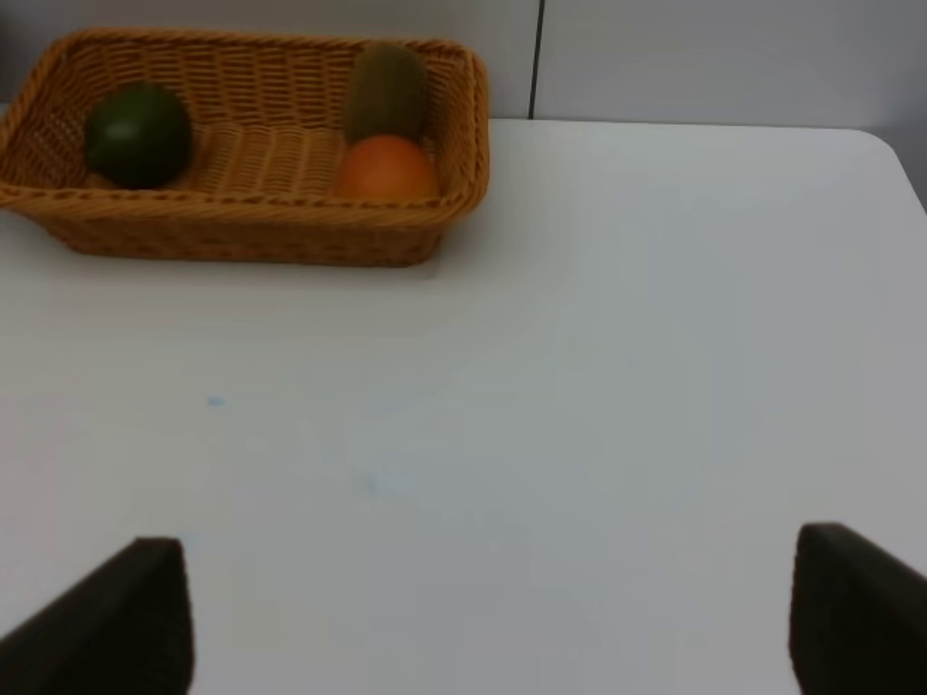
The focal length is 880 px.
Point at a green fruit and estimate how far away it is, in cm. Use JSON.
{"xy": [139, 129], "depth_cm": 56.7}
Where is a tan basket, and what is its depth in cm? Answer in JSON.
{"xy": [252, 199], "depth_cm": 51.7}
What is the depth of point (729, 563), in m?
0.429
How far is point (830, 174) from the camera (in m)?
0.665
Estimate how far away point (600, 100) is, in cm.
69.7
